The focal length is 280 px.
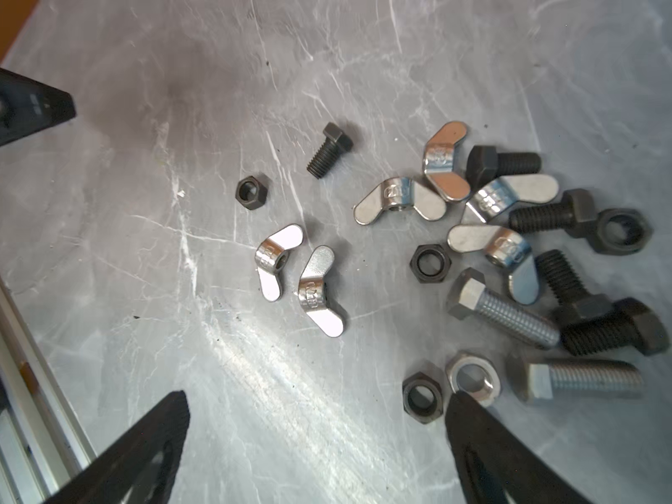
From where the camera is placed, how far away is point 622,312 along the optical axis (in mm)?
140

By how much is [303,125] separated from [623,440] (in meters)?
0.250

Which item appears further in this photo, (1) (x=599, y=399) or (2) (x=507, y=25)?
(2) (x=507, y=25)

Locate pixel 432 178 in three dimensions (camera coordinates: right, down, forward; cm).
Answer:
(5.7, -4.1, 17.2)

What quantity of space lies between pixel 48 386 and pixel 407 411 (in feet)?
1.064

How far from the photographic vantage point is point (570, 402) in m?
0.154

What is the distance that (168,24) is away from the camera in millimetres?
276

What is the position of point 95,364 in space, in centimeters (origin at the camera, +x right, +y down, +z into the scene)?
(-20.9, 9.2, 23.3)

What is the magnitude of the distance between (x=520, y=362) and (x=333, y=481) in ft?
0.408

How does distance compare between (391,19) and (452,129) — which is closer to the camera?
(452,129)

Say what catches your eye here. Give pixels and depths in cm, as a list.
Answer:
- wing nuts (271, 258): 19.0 cm
- marble table (271, 371): 19.4 cm

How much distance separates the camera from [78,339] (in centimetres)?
24.2

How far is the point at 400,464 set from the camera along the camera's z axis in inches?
6.59

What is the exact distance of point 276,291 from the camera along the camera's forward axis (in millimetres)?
197

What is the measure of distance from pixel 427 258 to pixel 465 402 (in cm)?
10.0

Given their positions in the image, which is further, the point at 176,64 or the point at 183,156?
the point at 176,64

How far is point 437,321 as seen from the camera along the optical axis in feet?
0.572

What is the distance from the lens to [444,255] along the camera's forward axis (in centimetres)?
16.8
